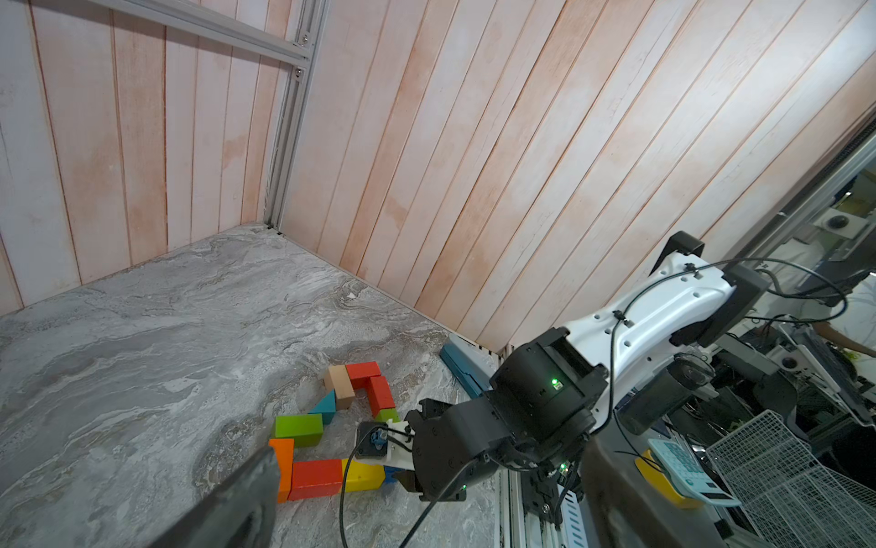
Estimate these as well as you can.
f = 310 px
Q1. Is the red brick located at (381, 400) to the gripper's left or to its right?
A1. Left.

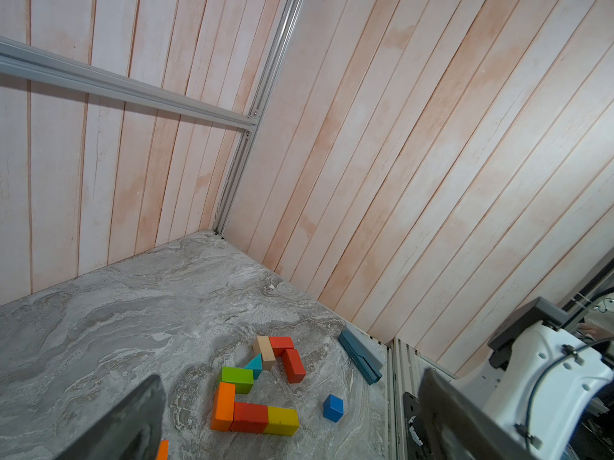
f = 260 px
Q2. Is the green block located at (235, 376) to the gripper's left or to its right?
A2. Left.

